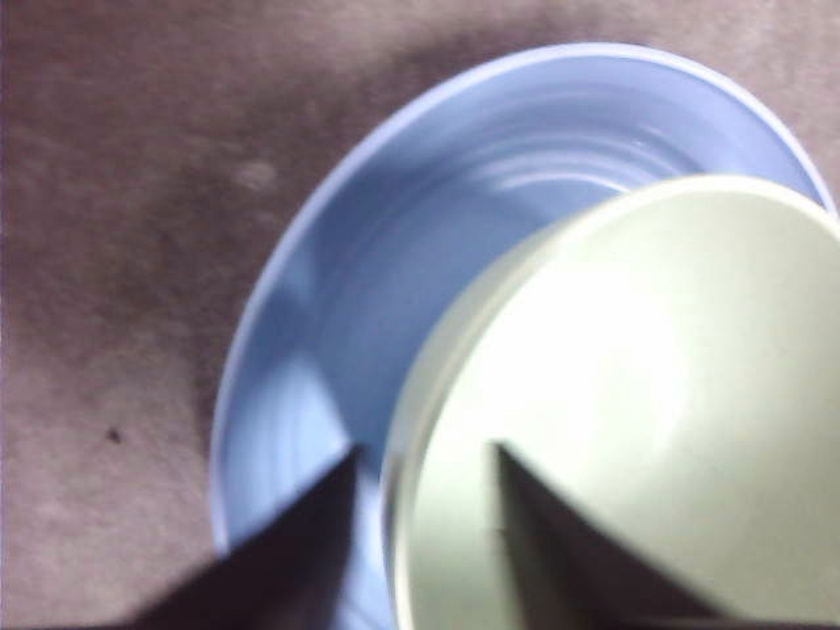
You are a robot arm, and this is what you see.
Query: In this picture, how far from the camera is the blue plate at pixel <541, 131>? Reply in plain English.
Result: The blue plate at pixel <541, 131> sits about 0.156 m away.
Query: With depth held fixed, what translation aligns the gripper with the blue plate at pixel <541, 131>? Reply in plain English.
Result: Just 0.028 m right and 0.061 m up.
